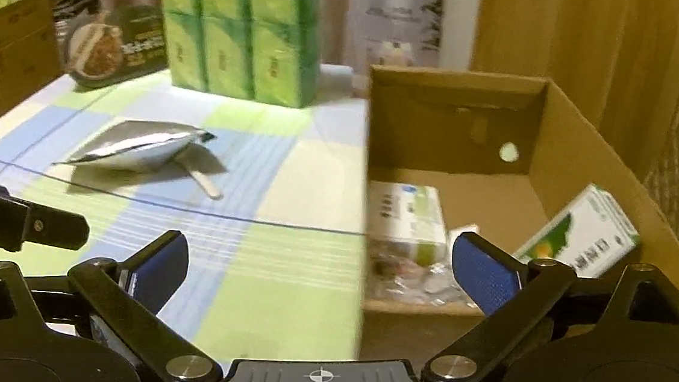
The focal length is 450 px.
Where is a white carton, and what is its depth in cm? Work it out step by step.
Location: (397, 12)
Edge pixels: (350, 30), (439, 40)
Span in the image = √((439 - 350)² + (40 - 30)²) = 90 px
Physical span ≈ 13.5 cm
Distance from the camera = focal length · physical span / span in the image = 450 · 13.5 / 90 = 67.5 cm
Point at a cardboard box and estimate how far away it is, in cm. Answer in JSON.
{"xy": [440, 129], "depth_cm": 50.4}
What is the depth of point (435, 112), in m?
0.496
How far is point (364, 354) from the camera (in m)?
0.211
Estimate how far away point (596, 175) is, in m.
0.349
